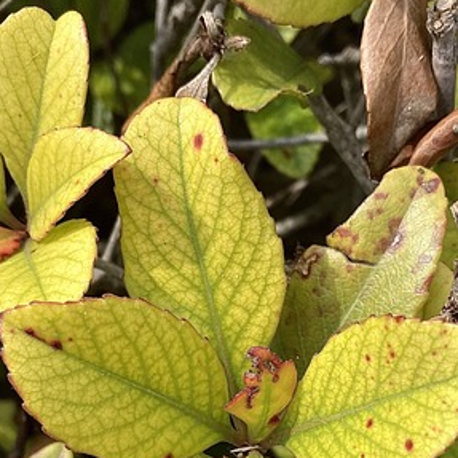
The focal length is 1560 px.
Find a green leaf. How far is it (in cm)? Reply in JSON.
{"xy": [198, 230], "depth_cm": 29.8}
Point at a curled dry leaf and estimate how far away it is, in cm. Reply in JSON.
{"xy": [396, 61], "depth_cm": 32.4}
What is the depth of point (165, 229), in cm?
29.7
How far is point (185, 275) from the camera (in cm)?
30.0
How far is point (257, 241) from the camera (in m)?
0.297
